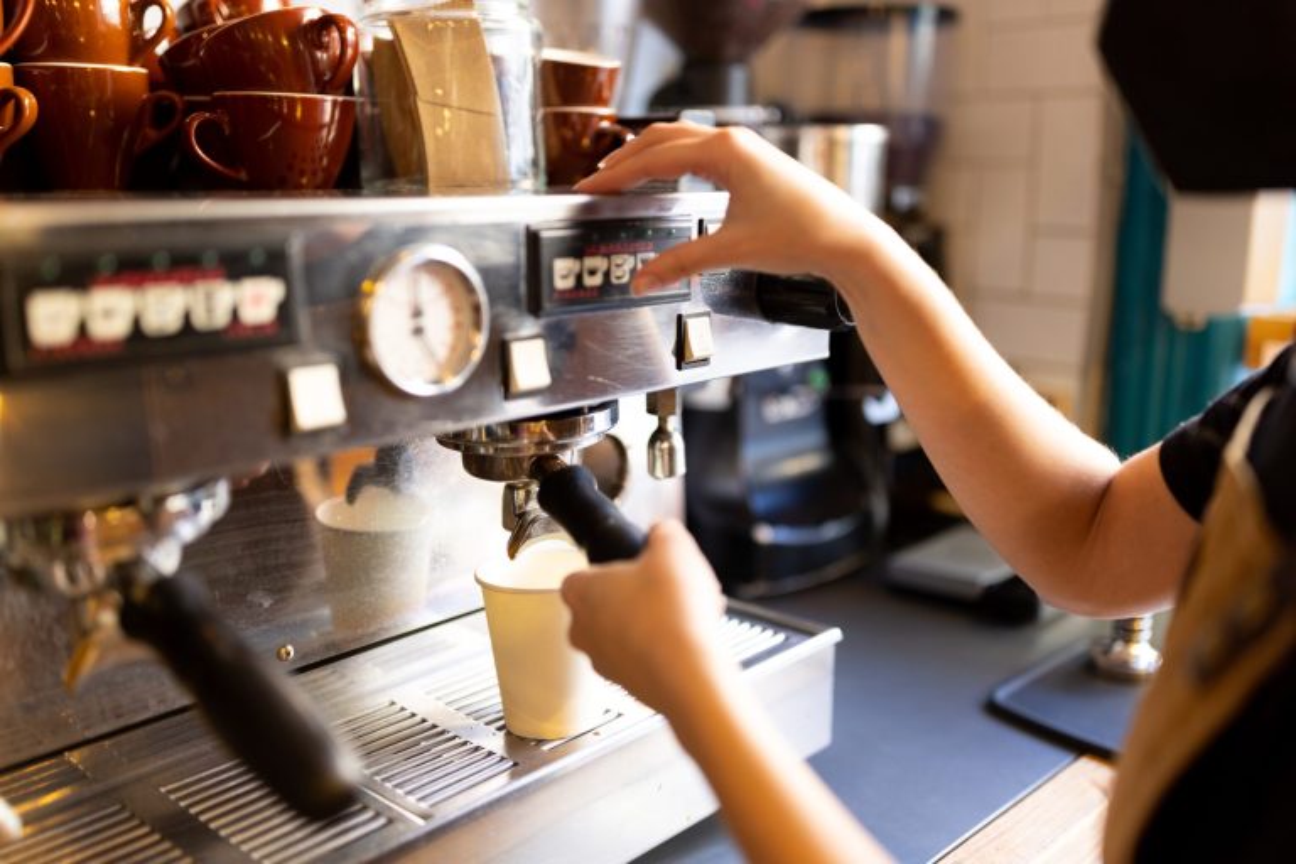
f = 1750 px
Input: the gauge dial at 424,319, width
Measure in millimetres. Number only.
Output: 59
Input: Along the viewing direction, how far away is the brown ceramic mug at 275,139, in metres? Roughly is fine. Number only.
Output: 0.91
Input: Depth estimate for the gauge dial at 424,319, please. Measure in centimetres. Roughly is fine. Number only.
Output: 83
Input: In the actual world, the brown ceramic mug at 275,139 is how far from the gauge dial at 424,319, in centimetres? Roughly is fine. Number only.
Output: 16
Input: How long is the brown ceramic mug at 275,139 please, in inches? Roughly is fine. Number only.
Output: 3
